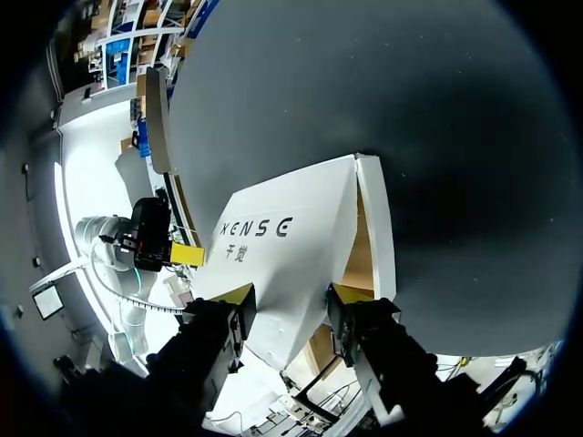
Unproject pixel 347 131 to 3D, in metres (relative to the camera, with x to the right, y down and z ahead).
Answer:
(0.049, -0.080, 0.157)

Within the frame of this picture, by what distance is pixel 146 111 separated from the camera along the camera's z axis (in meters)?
1.208

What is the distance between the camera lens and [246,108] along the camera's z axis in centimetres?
24.4

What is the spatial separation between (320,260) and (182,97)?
24.91 inches

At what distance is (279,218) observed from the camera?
0.146 metres

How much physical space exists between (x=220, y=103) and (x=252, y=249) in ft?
0.959

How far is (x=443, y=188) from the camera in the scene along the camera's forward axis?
114mm

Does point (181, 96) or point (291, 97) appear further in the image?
point (181, 96)

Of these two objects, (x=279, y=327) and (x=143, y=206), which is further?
(x=143, y=206)

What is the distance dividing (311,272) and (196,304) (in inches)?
2.42

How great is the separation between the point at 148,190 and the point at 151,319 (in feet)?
7.073

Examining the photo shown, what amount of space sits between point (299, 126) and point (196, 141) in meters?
0.359

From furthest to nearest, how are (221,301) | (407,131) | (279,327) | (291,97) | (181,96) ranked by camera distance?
(181,96) > (291,97) > (407,131) > (279,327) > (221,301)

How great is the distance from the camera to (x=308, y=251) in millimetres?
110

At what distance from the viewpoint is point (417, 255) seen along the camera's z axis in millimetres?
145

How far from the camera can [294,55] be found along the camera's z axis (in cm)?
15.7

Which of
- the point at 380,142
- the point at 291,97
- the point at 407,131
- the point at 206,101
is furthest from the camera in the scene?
the point at 206,101

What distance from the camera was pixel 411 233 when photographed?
0.145 metres

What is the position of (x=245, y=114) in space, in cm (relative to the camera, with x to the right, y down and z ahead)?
(-7.2, -15.6, 24.9)

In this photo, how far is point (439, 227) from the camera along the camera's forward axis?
0.124m

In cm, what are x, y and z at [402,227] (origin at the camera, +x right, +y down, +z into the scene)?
(9.5, 0.7, 15.0)

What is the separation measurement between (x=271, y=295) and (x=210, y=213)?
427mm

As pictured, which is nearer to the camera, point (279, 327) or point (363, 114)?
point (279, 327)
